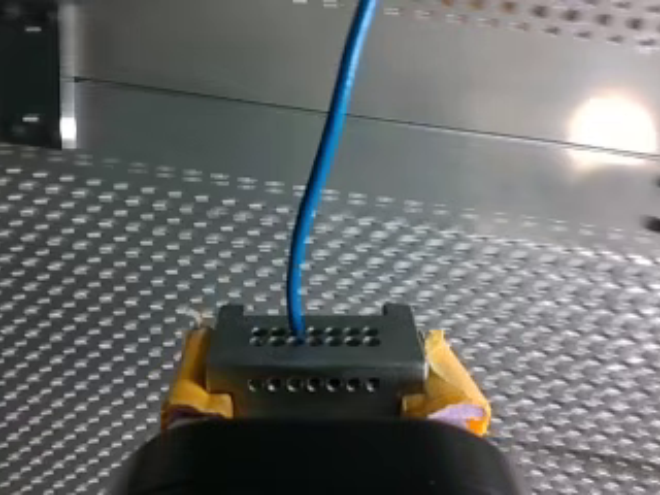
What is the depth value of the point at (590,77) in millimeters? Digits only.

415

depth from camera for the point at (153,227)
Use millimeters. Digits only.

459

How far is the point at (535,203) from me, looking through this camera in millimeters? Digits only.

440

Work out how far the point at (46,128) is from the camera's viewpoint. Use millimeters. Digits only.

438

Camera-to-point at (73,320) range in millimeters? Digits only.

484

How far back from the lens is the point at (526,201) in millimeters? Digits only.

440

how far is the point at (46,128) from the point at (590,77) in real life
Use millimeters. Digits only.

372

